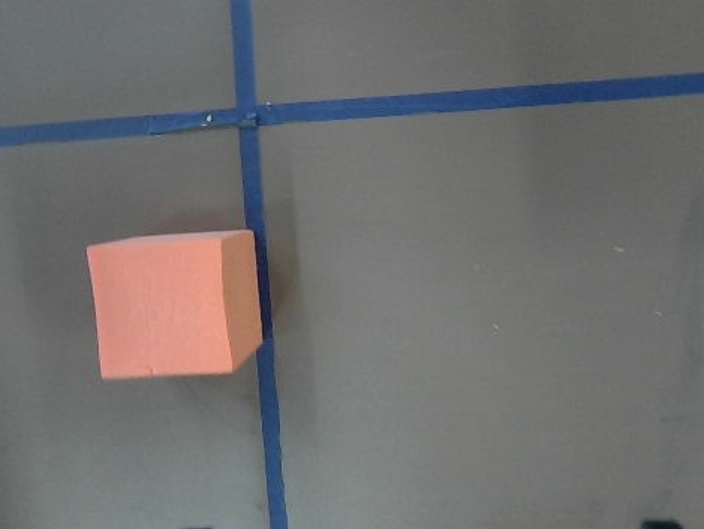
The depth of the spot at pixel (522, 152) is 34.3 centimetres.
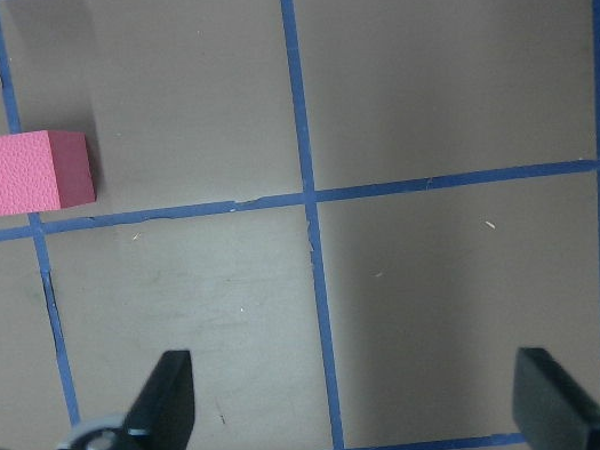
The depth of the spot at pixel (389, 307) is 45.8 centimetres.
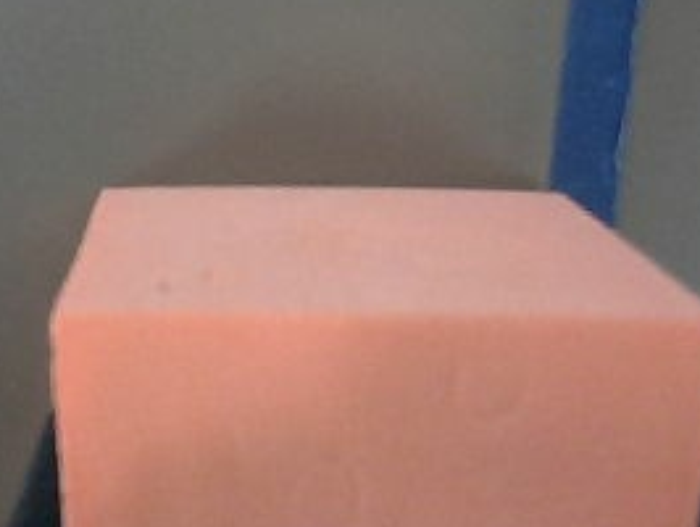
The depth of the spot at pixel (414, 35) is 16.5 centimetres.
